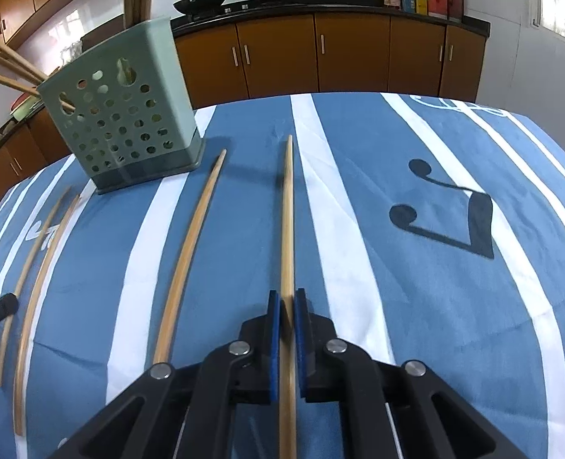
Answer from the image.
**How far back from the lens is the point at 486,327? Roughly is fine.**
About 10 centimetres

**The point at 109,311 closer than 10 centimetres to the lens?**
No

**camera to the point at 116,161 distance pls
Roughly is fine.**
About 20 centimetres

**Camera-to-point at 367,182 range? Roughly is fine.**
About 19 centimetres

**Checking: how far is the point at 373,194 from my camera right now? Roughly is fine.**
About 18 centimetres

**Find the distance between the point at 425,253 and the camera. Roughly is fine.**
About 14 centimetres

**Tell me how far into the scene the point at 115,326 sits, measured from the camera. Roughly is fine.**
About 13 centimetres

